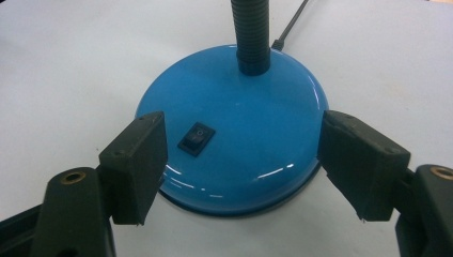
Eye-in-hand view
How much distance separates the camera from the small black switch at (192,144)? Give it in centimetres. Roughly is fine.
Approximately 14cm.
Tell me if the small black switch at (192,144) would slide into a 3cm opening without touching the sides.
Yes.
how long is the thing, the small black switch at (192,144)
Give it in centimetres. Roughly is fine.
Estimated 2cm.
